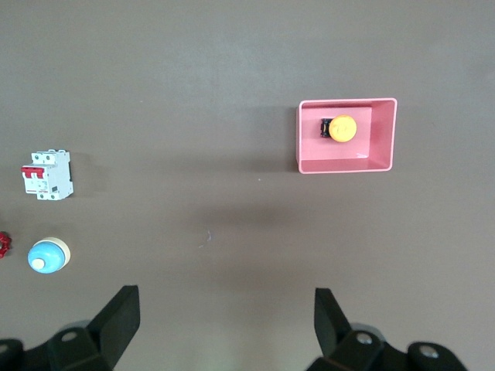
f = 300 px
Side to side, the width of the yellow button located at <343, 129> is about 38 mm.
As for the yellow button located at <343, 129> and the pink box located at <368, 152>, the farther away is the pink box.
